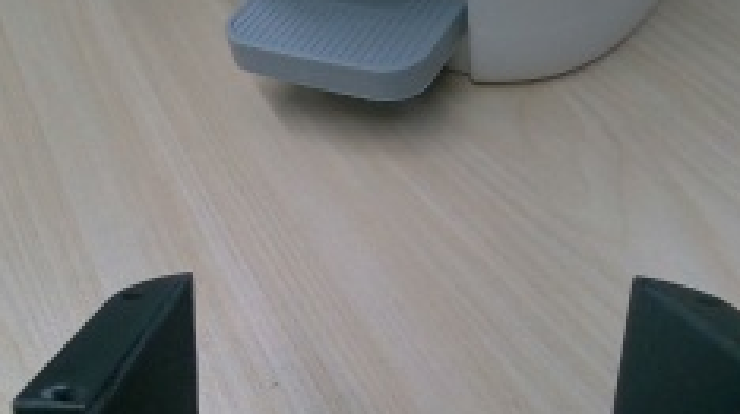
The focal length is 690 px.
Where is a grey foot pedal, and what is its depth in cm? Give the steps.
Position in the image: (352, 39)
Edge pixels: (233, 18), (451, 54)
Apparent size = √((451 - 233)² + (54 - 18)²) = 221 px
Physical size ≈ 6.7 cm
Distance from the camera = focal length × physical size / apparent size = 690 × 6.7 / 221 = 20.9 cm
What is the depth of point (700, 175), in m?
0.18
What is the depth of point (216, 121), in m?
0.23
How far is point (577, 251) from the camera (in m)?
0.18
